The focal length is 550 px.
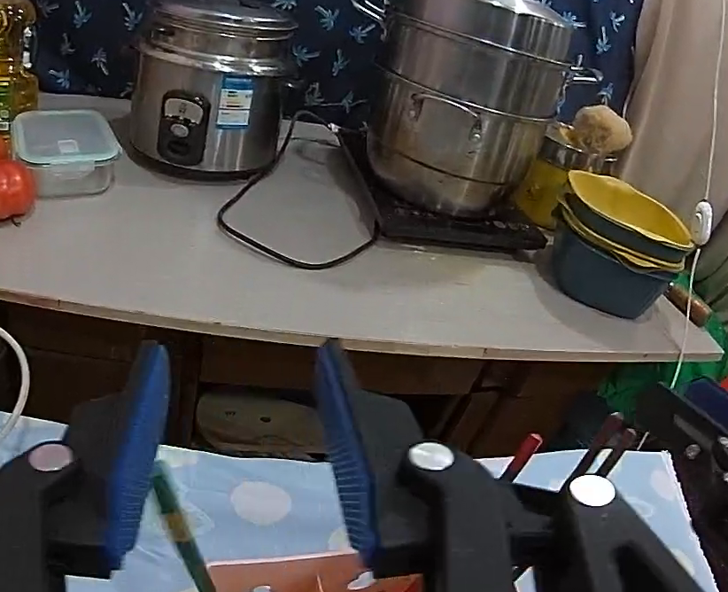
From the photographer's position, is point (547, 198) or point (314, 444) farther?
point (314, 444)

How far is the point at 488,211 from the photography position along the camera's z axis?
0.815 meters

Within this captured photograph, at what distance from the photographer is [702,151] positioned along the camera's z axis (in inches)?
40.15

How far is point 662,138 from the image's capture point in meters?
1.002

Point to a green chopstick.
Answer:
[182,539]

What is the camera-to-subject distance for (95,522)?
0.066m

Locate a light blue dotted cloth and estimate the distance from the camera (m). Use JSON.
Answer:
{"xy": [267, 504], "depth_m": 0.423}

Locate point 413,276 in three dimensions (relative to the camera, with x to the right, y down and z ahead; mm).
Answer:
(65, -25, 719)

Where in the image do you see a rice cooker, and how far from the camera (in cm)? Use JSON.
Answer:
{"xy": [207, 97], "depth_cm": 68.9}

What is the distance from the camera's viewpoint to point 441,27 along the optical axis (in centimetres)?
64.3

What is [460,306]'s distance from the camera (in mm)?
691

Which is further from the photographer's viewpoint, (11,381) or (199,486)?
(11,381)

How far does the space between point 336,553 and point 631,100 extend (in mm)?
1065

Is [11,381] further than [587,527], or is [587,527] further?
[11,381]

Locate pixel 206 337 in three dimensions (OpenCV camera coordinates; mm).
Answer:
(-199, 55, 680)

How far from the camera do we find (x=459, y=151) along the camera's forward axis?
718mm

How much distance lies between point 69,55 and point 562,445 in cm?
127.7

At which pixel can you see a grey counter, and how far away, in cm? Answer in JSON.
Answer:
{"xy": [328, 292], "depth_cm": 64.1}

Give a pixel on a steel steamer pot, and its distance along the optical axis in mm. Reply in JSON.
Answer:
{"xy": [468, 97], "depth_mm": 679}

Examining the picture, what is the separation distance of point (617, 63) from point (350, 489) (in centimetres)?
113.7

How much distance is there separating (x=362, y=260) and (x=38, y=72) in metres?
0.804

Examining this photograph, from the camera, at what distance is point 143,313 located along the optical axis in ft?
1.715
